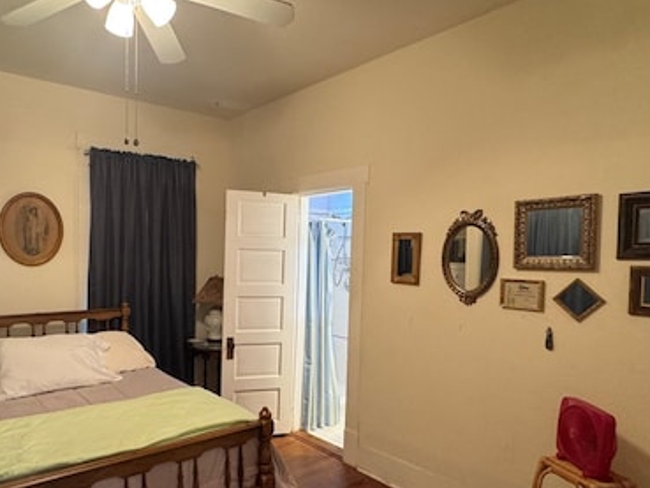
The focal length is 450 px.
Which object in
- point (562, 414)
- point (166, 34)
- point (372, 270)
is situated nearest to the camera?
point (166, 34)

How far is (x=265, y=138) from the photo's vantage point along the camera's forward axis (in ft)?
13.3

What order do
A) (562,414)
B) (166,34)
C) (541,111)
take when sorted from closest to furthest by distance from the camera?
(166,34)
(562,414)
(541,111)

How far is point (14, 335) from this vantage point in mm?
2981

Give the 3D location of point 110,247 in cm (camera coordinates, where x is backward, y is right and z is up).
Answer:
(-347, -178, -3)

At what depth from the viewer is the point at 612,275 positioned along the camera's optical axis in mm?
2303

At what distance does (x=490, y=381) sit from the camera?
263 centimetres

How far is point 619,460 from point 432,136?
190 centimetres

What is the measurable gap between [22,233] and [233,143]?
2102mm

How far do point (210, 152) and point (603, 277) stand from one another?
323cm

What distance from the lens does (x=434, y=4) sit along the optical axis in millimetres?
2602

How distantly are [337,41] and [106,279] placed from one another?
244cm

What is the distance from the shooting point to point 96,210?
3.40 m

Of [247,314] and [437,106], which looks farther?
[247,314]

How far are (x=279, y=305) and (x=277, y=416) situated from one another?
36.5 inches

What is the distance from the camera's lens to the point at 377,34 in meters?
2.90

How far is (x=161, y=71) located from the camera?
3209 mm

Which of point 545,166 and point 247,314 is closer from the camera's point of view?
point 545,166

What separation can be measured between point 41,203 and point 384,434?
3025 mm

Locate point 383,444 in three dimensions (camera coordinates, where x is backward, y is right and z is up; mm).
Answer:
(-3074, 362, -1367)

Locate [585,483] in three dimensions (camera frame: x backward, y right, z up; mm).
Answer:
(-1971, 1020, -978)

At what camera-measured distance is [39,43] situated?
265 cm

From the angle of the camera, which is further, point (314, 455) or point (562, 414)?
point (314, 455)
